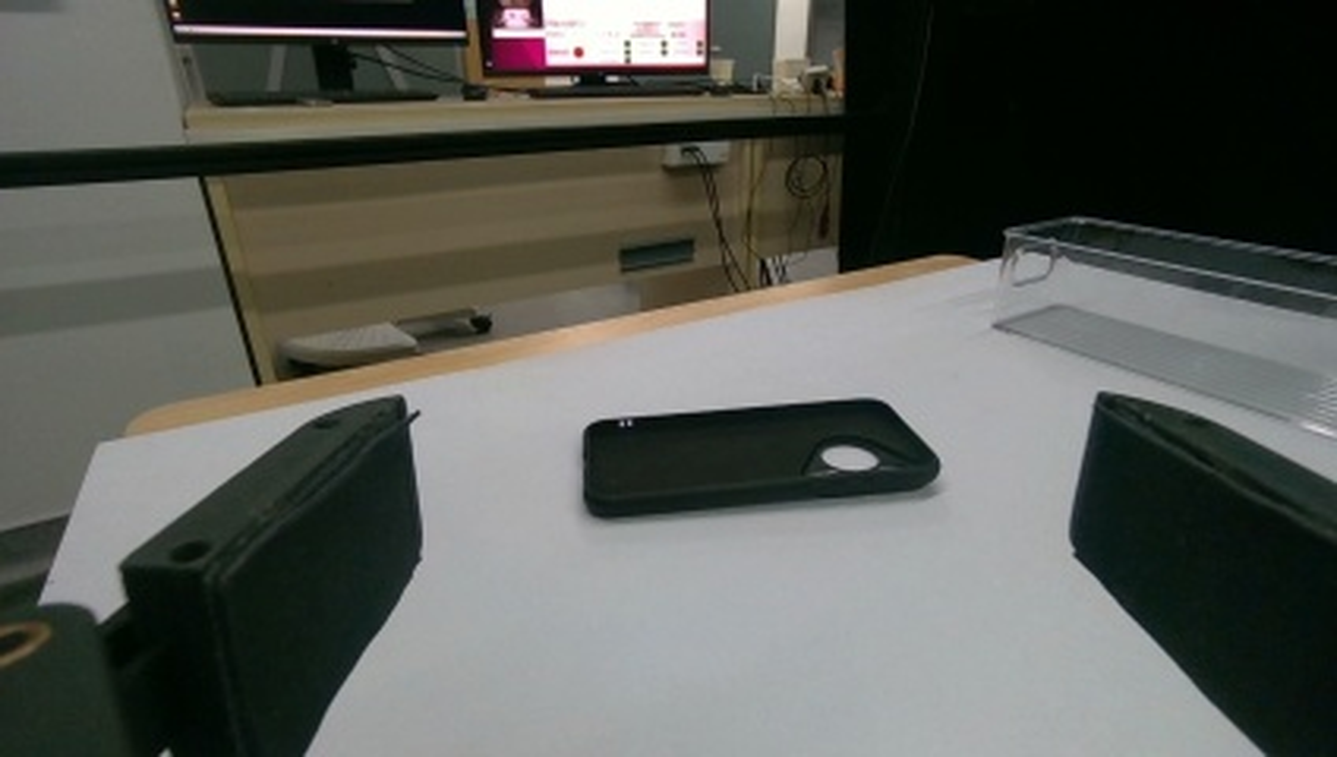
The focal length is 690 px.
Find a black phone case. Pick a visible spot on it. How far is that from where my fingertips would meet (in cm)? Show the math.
Where the fingertips would meet: at (728, 424), depth ≈ 11.4 cm
Black phone case: at (717, 458), depth ≈ 34.1 cm
Forward = object depth - fingertip depth = 34.1 - 11.4 = 22.7 cm
Right of the fingertips ≈ 1.4 cm
Down from the fingertips ≈ 3.2 cm
Distance = √(forward² + right² + down²) = √(22.7² + 1.4² + 3.2²) = 23.0 cm
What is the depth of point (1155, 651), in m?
0.228
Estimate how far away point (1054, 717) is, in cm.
20.5
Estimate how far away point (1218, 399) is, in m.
0.402
